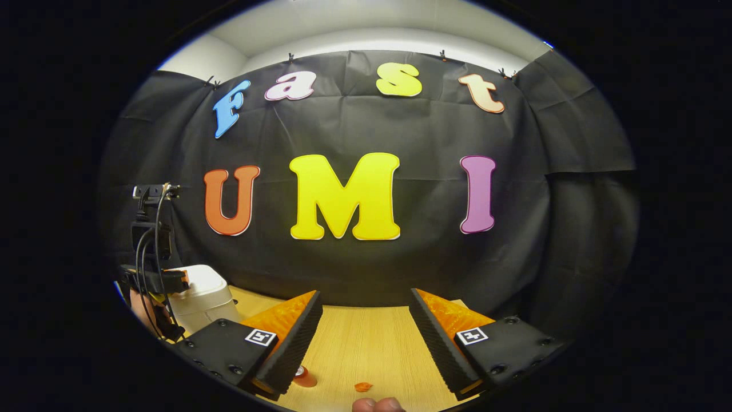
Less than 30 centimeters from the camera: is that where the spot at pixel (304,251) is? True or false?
false

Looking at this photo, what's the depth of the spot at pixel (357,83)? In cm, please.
57.9 centimeters

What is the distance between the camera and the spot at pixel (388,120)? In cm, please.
57.8 centimeters

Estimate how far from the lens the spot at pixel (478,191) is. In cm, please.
55.9 centimeters

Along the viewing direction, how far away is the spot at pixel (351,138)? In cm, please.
58.0 centimeters

